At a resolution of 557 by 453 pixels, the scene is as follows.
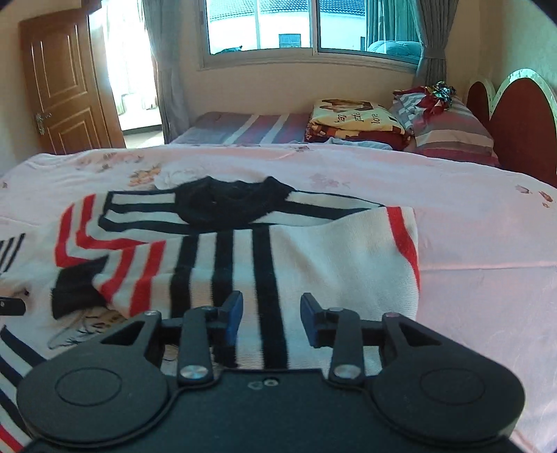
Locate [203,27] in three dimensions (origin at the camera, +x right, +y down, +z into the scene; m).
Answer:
(-0.522, -1.534, 1.385)

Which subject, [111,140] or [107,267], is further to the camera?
[111,140]

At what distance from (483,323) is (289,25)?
209.5 centimetres

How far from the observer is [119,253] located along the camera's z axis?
254 millimetres

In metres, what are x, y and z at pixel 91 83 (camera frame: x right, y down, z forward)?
(-1.696, -1.416, 1.624)

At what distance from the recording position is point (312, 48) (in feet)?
4.606

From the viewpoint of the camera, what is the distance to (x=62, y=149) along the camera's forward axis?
154.5 cm

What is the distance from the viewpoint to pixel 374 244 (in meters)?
0.232

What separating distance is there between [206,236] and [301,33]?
6.375 ft

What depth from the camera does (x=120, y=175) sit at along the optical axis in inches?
17.07

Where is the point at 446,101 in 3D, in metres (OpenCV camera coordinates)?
(0.846, -0.663, 0.932)

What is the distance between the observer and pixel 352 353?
6.5 centimetres

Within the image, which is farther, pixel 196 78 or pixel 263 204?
pixel 196 78

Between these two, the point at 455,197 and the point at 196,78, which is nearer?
the point at 455,197

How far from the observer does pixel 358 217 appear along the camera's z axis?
0.255 m

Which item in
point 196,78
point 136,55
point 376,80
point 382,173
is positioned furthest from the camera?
point 136,55

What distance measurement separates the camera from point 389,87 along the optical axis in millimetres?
1406

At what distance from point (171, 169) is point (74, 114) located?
215.7 cm

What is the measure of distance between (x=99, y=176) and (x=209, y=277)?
0.417m

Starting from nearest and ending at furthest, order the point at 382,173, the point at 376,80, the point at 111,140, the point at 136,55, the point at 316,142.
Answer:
the point at 382,173
the point at 316,142
the point at 376,80
the point at 111,140
the point at 136,55

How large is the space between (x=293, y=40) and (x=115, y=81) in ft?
9.022

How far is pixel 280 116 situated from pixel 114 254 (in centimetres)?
158.6

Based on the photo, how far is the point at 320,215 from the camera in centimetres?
28.7
